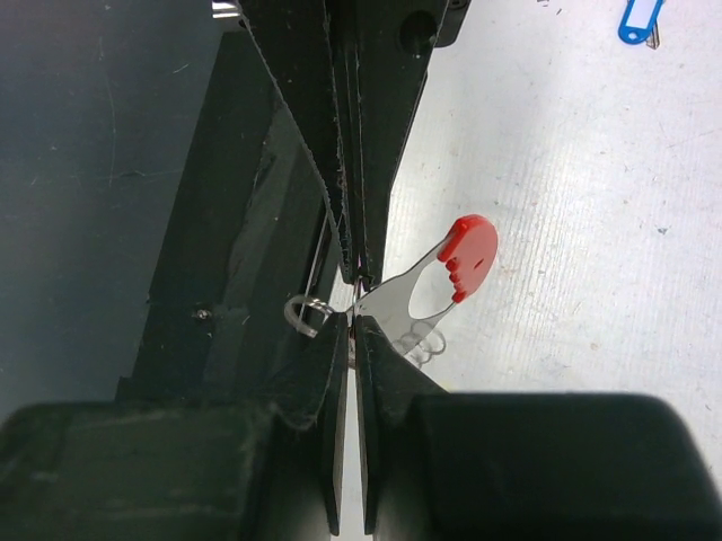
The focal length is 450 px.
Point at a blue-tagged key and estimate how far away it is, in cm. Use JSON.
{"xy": [637, 25], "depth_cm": 32.7}
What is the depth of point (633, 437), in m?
0.03
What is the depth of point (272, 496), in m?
0.04
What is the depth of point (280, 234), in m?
0.36
